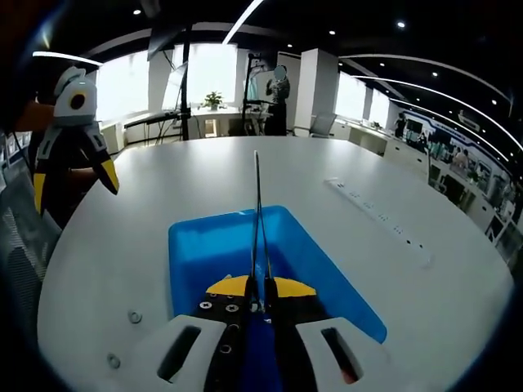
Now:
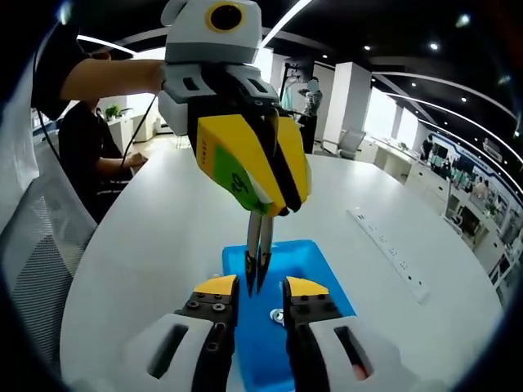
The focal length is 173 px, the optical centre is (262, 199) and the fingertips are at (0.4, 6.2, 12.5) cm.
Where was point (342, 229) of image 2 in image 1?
[320, 197]
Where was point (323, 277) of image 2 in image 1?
[302, 246]
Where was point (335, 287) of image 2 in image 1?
[318, 255]
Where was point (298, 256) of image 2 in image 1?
[269, 225]
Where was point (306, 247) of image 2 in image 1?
[277, 215]
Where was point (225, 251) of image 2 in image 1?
[174, 226]
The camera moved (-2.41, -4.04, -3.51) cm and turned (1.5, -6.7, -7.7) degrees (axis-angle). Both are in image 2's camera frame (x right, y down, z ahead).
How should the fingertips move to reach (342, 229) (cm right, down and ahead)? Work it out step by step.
In image 1: (320, 197)
Lens distortion: too large to triangulate
Estimated depth ≈ 33.4 cm
Right of the camera ≈ 17.0 cm
Down from the camera ≈ 6.3 cm
From the fingertips = (right, down, depth) − fingertips = (17.0, 6.3, 33.4) − (0.4, 6.2, 12.5) = (16.6, 0.1, 20.9) cm
Between the fingers? no
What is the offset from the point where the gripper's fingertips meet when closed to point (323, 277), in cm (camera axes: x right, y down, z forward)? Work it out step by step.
In image 1: (302, 246)
Lens distortion: too large to triangulate
Estimated depth ≈ 19.0 cm
Right of the camera ≈ 7.6 cm
Down from the camera ≈ 9.6 cm
From the fingertips = (right, down, depth) − fingertips = (7.6, 9.6, 19.0) − (0.4, 6.2, 12.5) = (7.2, 3.4, 6.5) cm
Between the fingers? no
